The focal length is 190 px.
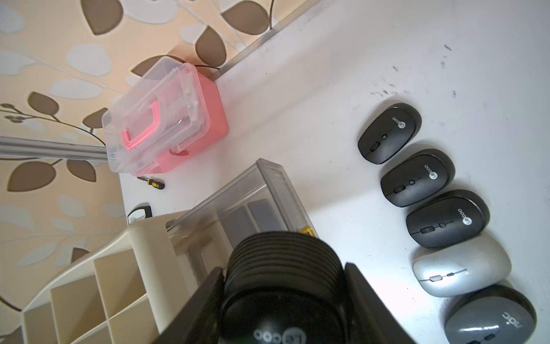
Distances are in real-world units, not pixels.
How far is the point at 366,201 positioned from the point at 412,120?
0.132m

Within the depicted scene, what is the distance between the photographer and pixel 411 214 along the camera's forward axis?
0.944 ft

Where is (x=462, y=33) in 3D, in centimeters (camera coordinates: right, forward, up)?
(27.3, 28.3, 18.8)

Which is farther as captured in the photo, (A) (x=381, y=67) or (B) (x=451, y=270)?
(A) (x=381, y=67)

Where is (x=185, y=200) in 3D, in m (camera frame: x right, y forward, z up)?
(-0.237, 0.496, -0.075)

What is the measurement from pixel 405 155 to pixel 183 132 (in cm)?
40.0

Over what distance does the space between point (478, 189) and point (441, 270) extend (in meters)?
0.116

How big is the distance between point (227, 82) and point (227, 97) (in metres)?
0.035

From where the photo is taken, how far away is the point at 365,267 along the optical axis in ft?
1.059

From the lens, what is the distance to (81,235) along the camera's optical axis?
0.607 m

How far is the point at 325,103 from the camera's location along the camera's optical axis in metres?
0.361

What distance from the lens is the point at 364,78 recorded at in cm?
33.5

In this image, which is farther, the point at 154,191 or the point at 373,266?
the point at 154,191

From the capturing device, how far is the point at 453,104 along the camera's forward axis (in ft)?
0.930

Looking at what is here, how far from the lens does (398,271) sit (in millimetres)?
304

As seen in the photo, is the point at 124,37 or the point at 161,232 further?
the point at 124,37

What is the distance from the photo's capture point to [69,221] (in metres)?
0.586

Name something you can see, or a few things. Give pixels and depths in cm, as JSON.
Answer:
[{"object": "sixth mouse", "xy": [283, 268], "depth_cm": 7.2}]
